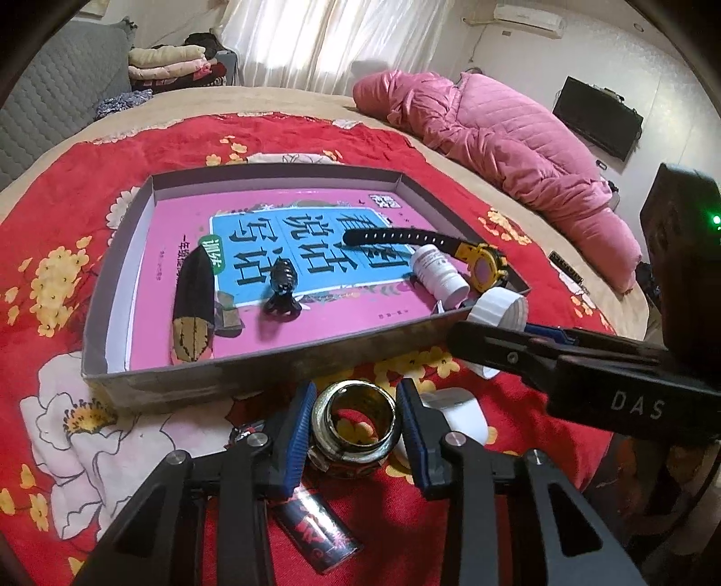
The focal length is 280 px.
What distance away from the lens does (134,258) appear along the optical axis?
14.9cm

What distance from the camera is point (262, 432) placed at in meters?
0.083

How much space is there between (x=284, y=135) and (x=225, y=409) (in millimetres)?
473

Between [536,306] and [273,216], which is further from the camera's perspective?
[536,306]

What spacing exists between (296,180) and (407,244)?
0.145m

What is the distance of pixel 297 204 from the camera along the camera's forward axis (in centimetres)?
25.2

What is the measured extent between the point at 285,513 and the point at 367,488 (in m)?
0.042

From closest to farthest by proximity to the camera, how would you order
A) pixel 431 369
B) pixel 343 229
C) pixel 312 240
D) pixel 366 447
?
pixel 366 447
pixel 431 369
pixel 312 240
pixel 343 229

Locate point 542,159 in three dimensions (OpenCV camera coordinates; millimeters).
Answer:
(546, -460, 584)

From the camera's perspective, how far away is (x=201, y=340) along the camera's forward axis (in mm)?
112

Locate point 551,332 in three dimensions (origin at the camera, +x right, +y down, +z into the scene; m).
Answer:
(0.117, 0.010, 0.137)

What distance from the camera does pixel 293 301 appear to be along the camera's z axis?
161 mm

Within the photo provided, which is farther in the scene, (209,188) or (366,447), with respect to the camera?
(209,188)

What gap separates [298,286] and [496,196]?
2.018ft

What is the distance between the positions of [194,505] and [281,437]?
3.8 centimetres

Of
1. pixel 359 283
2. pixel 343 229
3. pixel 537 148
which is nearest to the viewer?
pixel 359 283

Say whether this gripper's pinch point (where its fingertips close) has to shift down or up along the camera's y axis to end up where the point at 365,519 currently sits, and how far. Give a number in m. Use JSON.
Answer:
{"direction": "down", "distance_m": 0.059}

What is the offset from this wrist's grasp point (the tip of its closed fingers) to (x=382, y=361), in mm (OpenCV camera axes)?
(16, -7, 36)

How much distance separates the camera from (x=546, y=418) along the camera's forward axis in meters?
0.160

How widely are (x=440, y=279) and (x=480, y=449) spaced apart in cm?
13.8

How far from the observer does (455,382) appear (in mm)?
170

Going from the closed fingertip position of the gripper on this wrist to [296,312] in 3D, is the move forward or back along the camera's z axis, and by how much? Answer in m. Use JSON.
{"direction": "forward", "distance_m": 0.032}

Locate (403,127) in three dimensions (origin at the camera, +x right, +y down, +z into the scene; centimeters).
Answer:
(16.1, -65.5, 79.5)

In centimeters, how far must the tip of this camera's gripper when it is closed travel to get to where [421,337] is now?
5.2

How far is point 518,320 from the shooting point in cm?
13.6

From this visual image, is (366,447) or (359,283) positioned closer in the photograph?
(366,447)

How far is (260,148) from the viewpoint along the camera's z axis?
33.1cm
